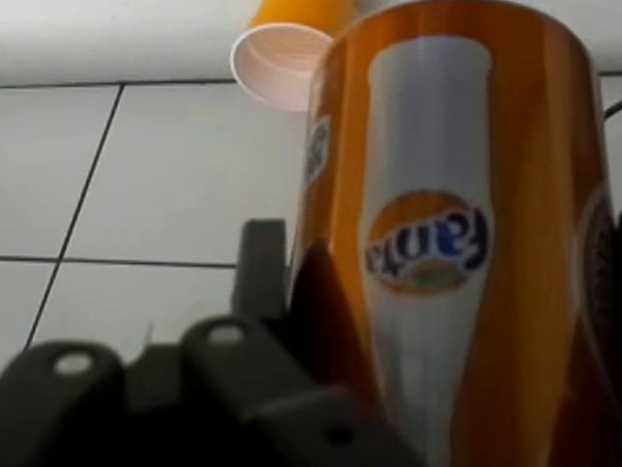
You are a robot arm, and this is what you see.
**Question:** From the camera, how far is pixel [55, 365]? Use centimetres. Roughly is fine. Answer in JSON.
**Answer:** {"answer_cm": 12}

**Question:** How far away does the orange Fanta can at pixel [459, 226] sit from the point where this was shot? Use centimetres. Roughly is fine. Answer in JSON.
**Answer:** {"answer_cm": 13}

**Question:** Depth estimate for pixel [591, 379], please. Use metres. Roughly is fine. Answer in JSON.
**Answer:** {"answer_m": 0.13}

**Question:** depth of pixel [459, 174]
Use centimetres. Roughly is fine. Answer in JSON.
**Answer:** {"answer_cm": 14}

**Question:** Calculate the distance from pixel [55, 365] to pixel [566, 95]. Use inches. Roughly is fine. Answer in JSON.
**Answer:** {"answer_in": 3}

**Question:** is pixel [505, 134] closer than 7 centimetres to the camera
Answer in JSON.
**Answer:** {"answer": false}

